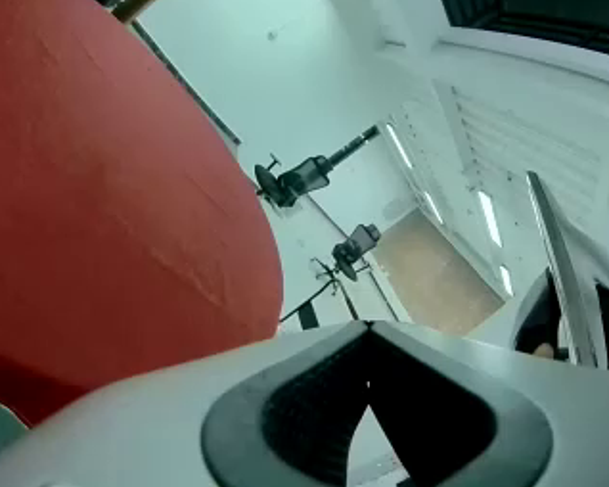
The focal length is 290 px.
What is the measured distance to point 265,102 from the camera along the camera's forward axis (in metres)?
4.127

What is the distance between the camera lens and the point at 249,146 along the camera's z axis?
464.8 centimetres

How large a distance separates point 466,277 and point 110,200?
6183mm

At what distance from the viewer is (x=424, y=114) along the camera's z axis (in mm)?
3893

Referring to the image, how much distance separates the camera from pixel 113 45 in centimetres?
61.3

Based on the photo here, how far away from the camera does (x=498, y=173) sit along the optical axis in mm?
3271

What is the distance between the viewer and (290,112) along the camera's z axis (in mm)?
4316

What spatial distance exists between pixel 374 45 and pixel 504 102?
8.545ft

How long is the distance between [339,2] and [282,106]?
5.841 feet

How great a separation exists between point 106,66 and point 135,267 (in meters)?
0.501

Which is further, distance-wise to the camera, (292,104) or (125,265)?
(292,104)

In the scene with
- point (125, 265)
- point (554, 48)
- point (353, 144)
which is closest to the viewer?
point (125, 265)

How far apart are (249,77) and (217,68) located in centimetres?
48.5

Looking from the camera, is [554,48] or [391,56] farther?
[391,56]

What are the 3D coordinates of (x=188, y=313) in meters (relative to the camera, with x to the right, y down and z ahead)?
(-0.192, 0.118, 0.483)

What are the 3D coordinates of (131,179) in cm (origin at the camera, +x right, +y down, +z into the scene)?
(-32.1, -10.6, 50.2)

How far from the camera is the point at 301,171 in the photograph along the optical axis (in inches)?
163.67

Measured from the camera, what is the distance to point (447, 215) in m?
5.447

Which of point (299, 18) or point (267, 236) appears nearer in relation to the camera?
point (267, 236)

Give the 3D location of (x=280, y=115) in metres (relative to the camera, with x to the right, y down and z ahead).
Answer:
(-0.433, -2.002, 4.341)

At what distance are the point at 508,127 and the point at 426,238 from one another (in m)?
3.341

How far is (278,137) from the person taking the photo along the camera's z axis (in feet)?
15.145

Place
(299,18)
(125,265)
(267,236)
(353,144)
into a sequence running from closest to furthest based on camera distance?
(125,265) < (267,236) < (299,18) < (353,144)
